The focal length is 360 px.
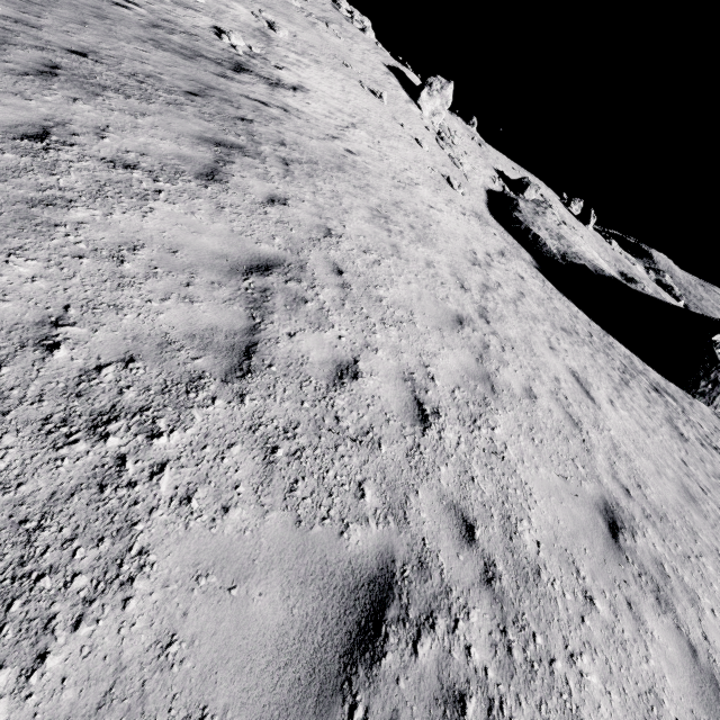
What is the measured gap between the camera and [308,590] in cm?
241

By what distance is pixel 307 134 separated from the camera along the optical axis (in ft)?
37.9

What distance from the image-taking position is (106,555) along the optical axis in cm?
206

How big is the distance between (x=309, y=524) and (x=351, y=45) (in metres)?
38.3

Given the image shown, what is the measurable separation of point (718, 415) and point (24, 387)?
32.3 m

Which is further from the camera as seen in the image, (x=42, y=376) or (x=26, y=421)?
(x=42, y=376)

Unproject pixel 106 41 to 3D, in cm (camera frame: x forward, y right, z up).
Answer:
(823, -580, 730)

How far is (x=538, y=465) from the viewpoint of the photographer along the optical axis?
4965mm

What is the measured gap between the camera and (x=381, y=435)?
12.3 feet

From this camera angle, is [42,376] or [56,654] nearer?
[56,654]

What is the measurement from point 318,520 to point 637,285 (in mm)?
47286

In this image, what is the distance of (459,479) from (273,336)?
101 inches

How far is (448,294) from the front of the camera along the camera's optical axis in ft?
26.8

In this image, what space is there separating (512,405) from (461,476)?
2435 millimetres

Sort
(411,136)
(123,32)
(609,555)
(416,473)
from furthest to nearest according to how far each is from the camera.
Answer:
(411,136) → (123,32) → (609,555) → (416,473)

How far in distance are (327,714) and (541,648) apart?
6.19 ft

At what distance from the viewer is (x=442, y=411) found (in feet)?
15.2

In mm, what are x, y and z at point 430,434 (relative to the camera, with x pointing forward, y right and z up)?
(4148, 810, -862)

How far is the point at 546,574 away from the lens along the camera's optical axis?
351 cm

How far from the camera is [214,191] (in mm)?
5684

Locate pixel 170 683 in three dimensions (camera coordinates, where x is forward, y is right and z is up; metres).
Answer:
(1.81, -0.95, -1.63)

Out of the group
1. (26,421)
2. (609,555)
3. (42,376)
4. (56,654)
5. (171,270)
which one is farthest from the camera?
(609,555)

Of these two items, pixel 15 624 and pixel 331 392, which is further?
pixel 331 392
